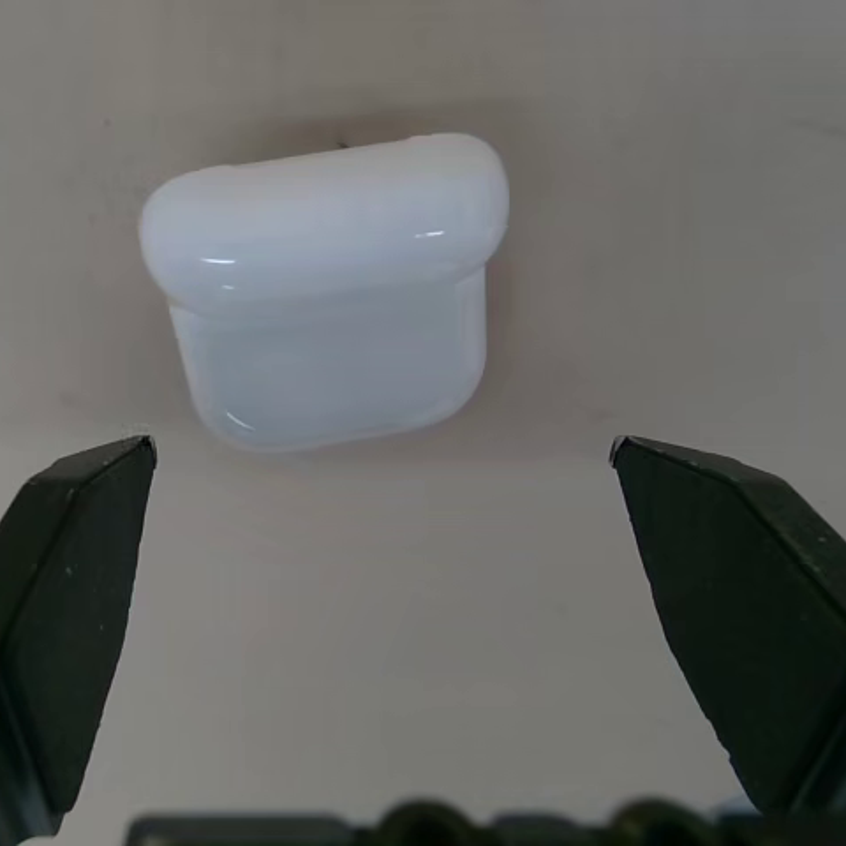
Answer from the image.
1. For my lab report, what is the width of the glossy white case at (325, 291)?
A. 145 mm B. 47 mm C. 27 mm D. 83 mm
B. 47 mm
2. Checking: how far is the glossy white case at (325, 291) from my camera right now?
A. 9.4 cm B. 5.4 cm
A. 9.4 cm
